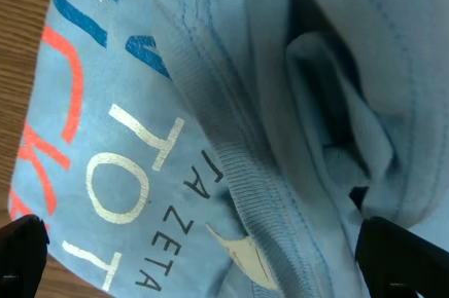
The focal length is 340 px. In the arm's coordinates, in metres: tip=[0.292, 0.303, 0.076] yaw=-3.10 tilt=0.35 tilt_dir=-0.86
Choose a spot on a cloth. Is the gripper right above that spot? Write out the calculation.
Cloth: at (212, 119)
Spot straight below the gripper: (225, 180)
Gap right in the image ≈ -0.002 m
Gap up in the image ≈ 0.029 m
Image right, in the arm's axes = (cos(yaw), sin(yaw)) = (cos(-3.10), sin(-3.10)) = (-0.999, -0.042)
Image up, in the arm's axes = (-sin(yaw), cos(yaw)) = (0.042, -0.999)
Move = gap right * image right + gap up * image up = -0.002 * (-0.999, -0.042) + 0.029 * (0.042, -0.999) = (0.003, -0.029) m
Goal = tip + move = (0.292, 0.303) + (0.003, -0.029) = (0.295, 0.274) m
Length of the move = sqrt(0.003^2 + (-0.029)^2) = 0.029 m
Lined up (within 0.02 m)? 0.029 >= 0.02, so no
